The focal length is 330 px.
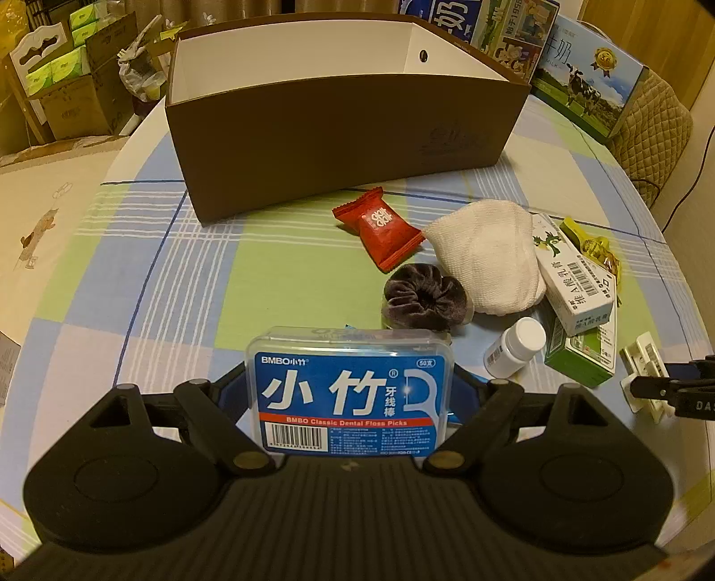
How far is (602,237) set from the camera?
300 mm

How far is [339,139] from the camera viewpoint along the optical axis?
0.255 m

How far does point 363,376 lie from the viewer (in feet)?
0.388

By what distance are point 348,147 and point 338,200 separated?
0.177 feet

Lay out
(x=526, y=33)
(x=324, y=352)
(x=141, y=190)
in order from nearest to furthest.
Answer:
(x=324, y=352)
(x=141, y=190)
(x=526, y=33)

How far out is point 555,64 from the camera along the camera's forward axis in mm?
461

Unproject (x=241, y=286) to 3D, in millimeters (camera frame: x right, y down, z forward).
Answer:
(-83, 2, 243)

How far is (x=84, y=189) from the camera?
2.178 ft

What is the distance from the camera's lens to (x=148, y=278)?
0.238 metres

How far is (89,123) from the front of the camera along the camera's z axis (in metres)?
0.764

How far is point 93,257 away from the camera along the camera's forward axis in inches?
9.48

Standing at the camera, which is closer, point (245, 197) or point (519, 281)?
point (519, 281)

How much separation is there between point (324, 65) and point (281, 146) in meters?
0.274

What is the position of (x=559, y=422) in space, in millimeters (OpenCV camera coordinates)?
(52, 35, 66)

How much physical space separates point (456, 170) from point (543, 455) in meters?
0.346

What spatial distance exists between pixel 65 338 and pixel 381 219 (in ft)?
0.929

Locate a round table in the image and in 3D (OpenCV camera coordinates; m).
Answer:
(134, 286), at (-0.176, 0.002, 0.231)

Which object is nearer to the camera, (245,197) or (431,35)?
(245,197)
